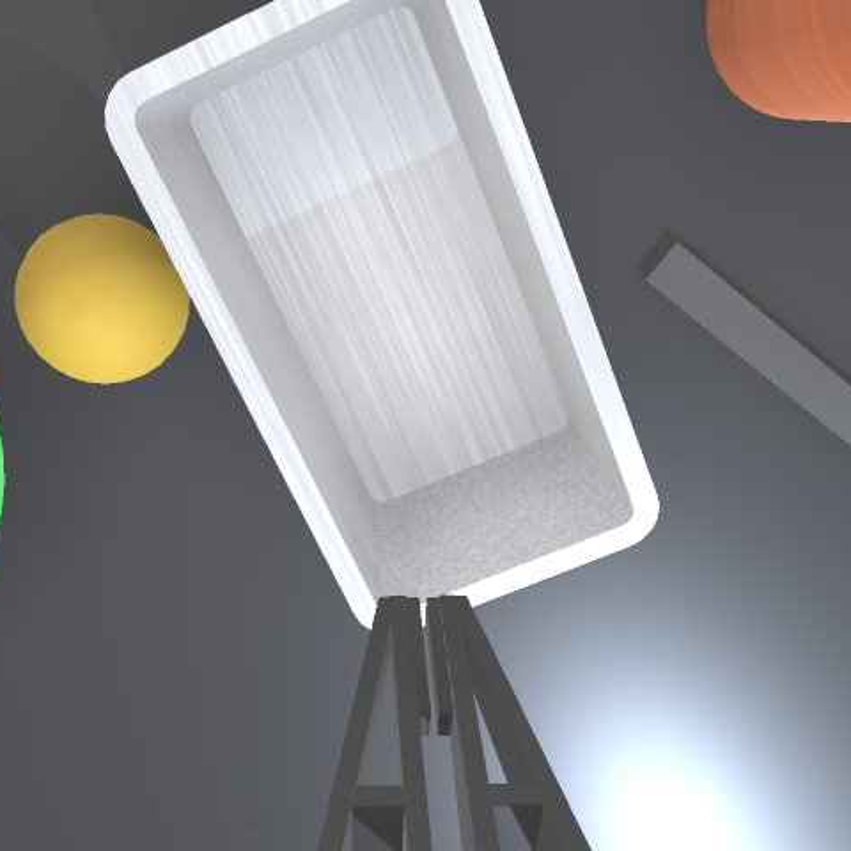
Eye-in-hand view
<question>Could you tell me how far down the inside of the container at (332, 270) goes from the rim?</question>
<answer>6cm</answer>
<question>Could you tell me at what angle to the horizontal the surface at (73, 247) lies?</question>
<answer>48 degrees</answer>
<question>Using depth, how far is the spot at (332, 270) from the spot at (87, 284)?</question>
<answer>6cm</answer>
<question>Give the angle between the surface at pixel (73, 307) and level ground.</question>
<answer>8 degrees</answer>
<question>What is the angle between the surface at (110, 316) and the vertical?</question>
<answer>70 degrees</answer>
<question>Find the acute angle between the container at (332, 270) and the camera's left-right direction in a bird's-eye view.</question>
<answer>68 degrees</answer>
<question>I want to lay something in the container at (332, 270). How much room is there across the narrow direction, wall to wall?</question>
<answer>6cm</answer>
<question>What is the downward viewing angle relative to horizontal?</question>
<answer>70 degrees</answer>
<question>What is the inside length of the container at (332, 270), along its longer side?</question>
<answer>11cm</answer>
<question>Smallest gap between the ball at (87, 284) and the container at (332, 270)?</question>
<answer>1cm</answer>
